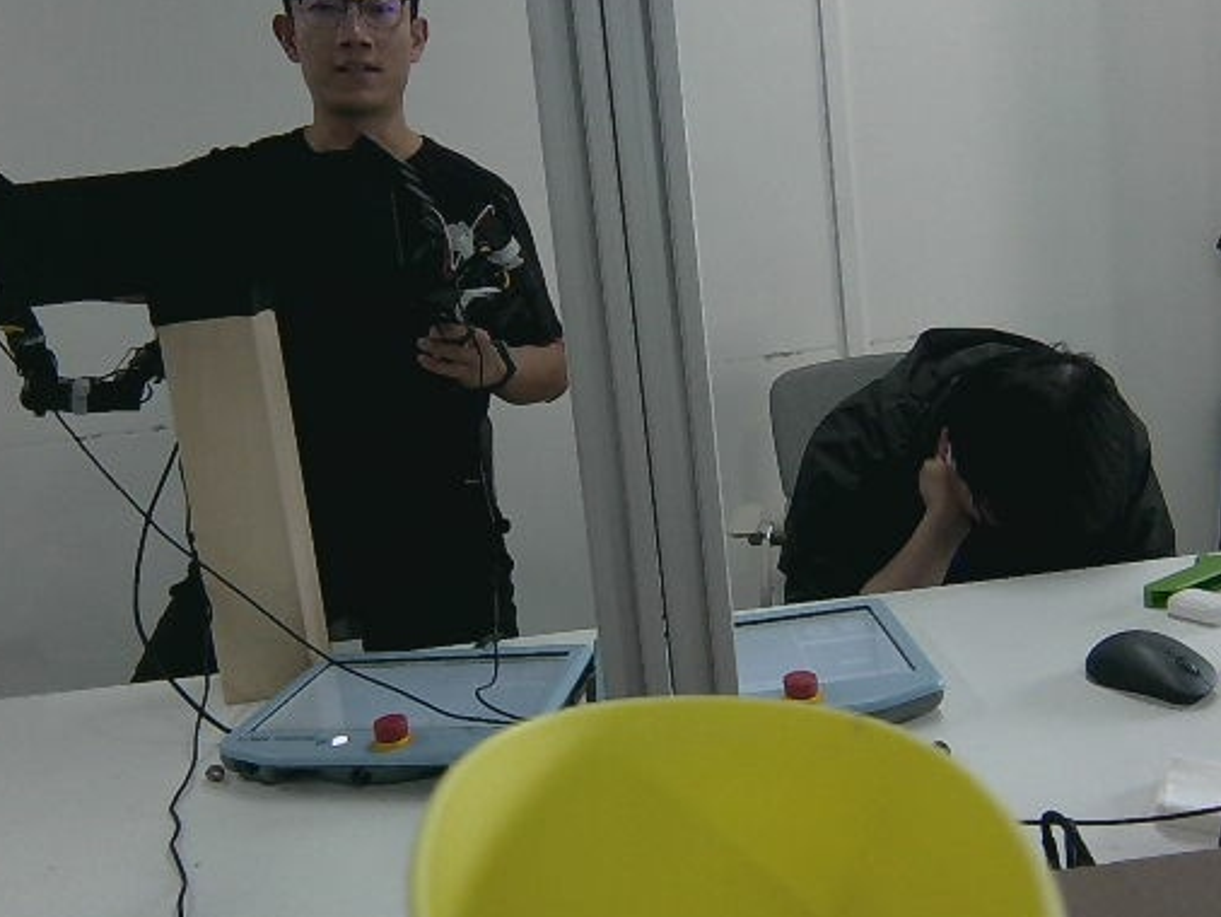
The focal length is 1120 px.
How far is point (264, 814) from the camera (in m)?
0.919
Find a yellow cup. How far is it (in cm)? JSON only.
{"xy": [696, 833], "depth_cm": 16.0}
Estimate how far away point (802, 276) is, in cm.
240.9
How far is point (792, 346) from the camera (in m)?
2.431
